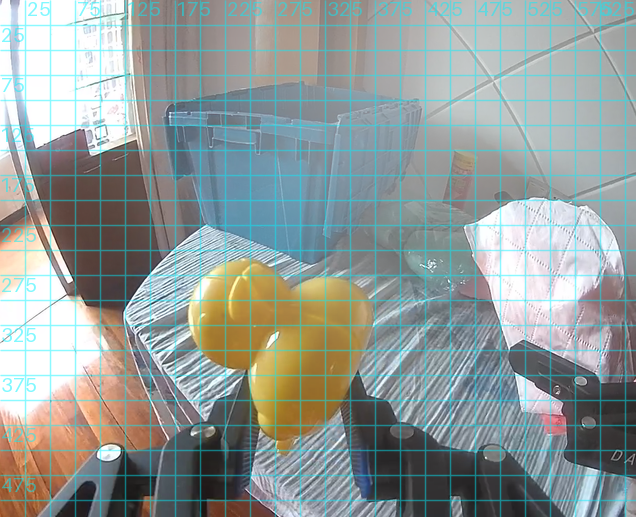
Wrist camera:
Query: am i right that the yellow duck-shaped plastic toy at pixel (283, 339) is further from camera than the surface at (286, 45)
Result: no
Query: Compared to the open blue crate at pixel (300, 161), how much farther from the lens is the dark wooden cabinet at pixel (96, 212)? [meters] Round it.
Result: 0.86
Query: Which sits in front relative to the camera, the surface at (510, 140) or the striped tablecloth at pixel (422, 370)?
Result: striped tablecloth at pixel (422, 370)
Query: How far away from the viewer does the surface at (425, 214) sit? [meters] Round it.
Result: 0.65
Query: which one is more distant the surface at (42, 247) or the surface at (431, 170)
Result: surface at (42, 247)
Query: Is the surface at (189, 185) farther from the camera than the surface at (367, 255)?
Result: yes
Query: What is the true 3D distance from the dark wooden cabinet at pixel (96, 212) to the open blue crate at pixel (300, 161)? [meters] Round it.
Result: 1.44
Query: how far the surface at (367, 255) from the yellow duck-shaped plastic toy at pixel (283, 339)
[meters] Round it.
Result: 0.61
